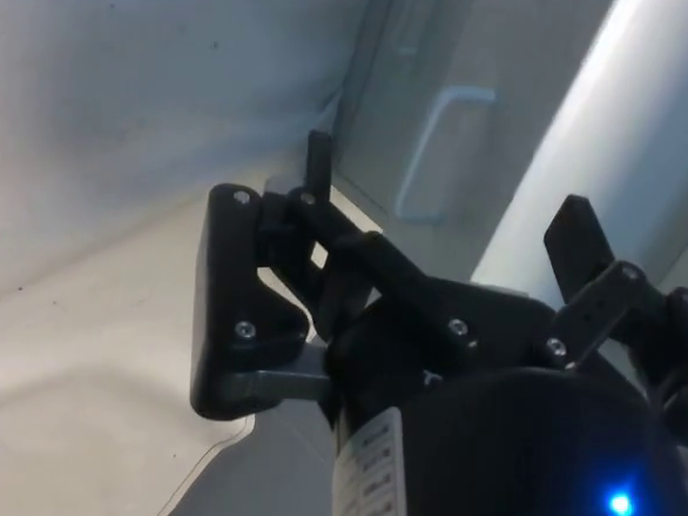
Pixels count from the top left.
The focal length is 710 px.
What is the distance between the camera and the drawer handles located at (419, 151) (centimeters)? Roughly is fine. Write numbers in words.
Answer: fifty-seven centimetres
Taking depth into account, what's the distance between the drawer handles located at (419, 151) and the spot at (580, 120) (centimeters)? Roughly is fine. Write numbers in words.
Answer: fourteen centimetres
When you look at this picture and think about how far things are from the camera, which would you say is nearer, the spot at (76, 475) or the spot at (580, 120)?
Answer: the spot at (580, 120)
Can you tell how far the spot at (102, 321) is from the camera (centimeters)? Roughly is fine. Write numbers in words.
Answer: fifty-eight centimetres
camera to the spot at (444, 147) distance pls
Report lengths in centimeters. Roughly is fine. Write numbers in words.
Answer: fifty-five centimetres
